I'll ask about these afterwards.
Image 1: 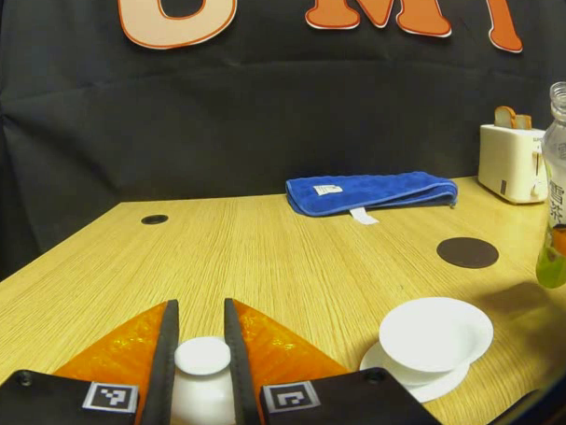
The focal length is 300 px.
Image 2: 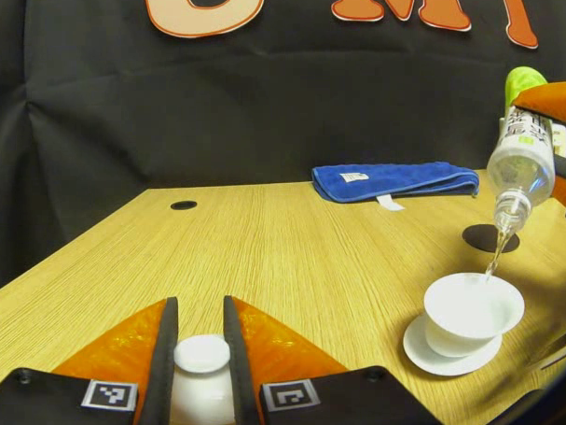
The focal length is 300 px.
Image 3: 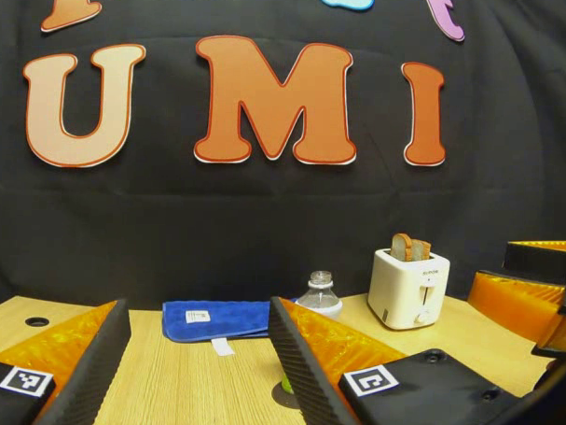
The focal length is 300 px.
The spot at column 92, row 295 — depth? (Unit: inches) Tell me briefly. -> Around 22.3 in.
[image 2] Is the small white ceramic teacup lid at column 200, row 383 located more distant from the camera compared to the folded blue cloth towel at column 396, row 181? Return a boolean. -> false
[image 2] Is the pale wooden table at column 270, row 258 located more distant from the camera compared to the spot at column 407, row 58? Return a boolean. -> false
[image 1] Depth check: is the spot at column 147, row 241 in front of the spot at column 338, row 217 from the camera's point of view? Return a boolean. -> true
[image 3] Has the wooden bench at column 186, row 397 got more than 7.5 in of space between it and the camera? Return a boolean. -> true
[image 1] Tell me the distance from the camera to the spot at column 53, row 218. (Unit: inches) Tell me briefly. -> 22.7 in from the camera.
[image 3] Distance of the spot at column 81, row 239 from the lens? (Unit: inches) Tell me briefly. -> 21.1 in, roughly.
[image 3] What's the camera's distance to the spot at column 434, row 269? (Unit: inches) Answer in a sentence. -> The spot at column 434, row 269 sits about 18.9 in away.
